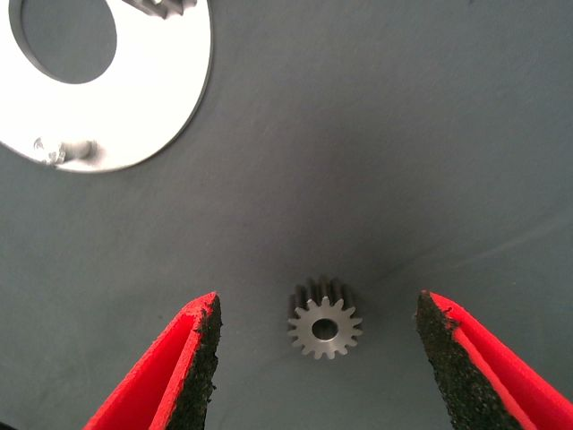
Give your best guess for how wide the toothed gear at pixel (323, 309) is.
Approx. 1.6 in.
